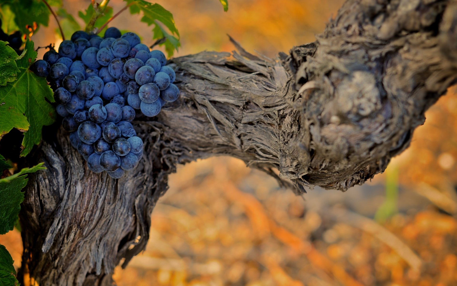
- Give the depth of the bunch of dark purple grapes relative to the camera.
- about 40.5 centimeters
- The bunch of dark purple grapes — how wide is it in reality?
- about 13.0 centimeters
